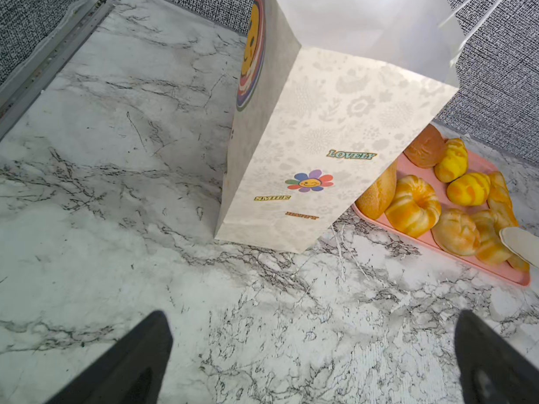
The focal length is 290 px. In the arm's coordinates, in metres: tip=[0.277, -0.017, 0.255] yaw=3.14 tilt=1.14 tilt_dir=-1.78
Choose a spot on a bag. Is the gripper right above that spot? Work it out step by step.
Bag: at (359, 115)
Where the gripper would land: (198, 369)
Gap right in the picture ≈ 0.045 m
Gap up in the picture ≈ 0.119 m
Picture right, in the arm's axes = (cos(yaw), sin(yaw)) = (cos(3.14), sin(3.14)) = (-1.000, 0.002)
Picture up, in the arm's axes = (-sin(yaw), cos(yaw)) = (-0.002, -1.000)
Move = gap right × picture right + gap up × picture up = 0.045 × (-1.000, 0.002) + 0.119 × (-0.002, -1.000) = (-0.045, -0.119) m
Target = tip + move = (0.277, -0.017) + (-0.045, -0.119) = (0.232, -0.136) m
Length of the move = √((-0.045)² + (-0.119)²) = 0.127 m
Lined up (within 0.02 m)? 0.127 ≥ 0.02, so no
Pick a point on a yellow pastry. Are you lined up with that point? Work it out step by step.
Yellow pastry: at (415, 209)
Where the gripper would land: (198, 369)
Gap right in the picture ≈ 0.275 m
Gap up in the picture ≈ 0.191 m
Picture right, in the arm's axes = (cos(yaw), sin(yaw)) = (cos(3.14), sin(3.14)) = (-1.000, 0.002)
Picture up, in the arm's axes = (-sin(yaw), cos(yaw)) = (-0.002, -1.000)
Move = gap right × picture right + gap up × picture up = 0.275 × (-1.000, 0.002) + 0.191 × (-0.002, -1.000) = (-0.275, -0.190) m
Target = tip + move = (0.277, -0.017) + (-0.275, -0.190) = (0.002, -0.207) m
Length of the move = √((-0.275)² + (-0.190)²) = 0.334 m
Lined up (within 0.02 m)? 0.334 ≥ 0.02, so no
